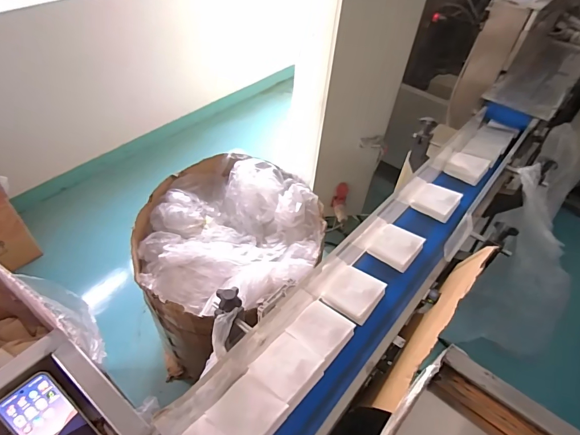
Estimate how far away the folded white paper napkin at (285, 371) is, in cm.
61.3
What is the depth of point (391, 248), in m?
0.796
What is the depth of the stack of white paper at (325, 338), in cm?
66.6
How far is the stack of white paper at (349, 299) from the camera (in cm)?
72.6
